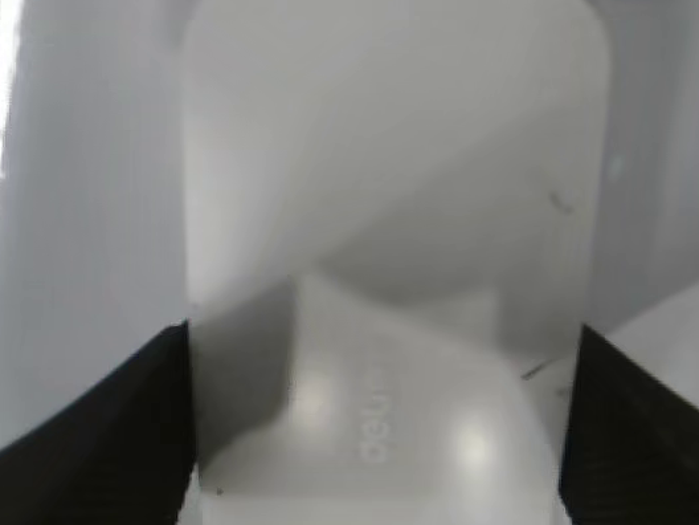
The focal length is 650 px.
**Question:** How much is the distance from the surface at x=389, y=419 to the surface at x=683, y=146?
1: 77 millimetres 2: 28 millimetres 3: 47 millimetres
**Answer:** 1

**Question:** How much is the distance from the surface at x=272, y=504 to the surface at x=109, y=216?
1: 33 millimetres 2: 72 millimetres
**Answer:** 2

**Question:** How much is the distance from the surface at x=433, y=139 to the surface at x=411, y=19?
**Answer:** 16 millimetres

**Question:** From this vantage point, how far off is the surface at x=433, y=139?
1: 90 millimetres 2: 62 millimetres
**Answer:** 1

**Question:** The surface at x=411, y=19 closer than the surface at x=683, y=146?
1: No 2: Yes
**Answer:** 2

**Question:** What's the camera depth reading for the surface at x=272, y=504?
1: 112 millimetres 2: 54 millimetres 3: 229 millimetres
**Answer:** 1

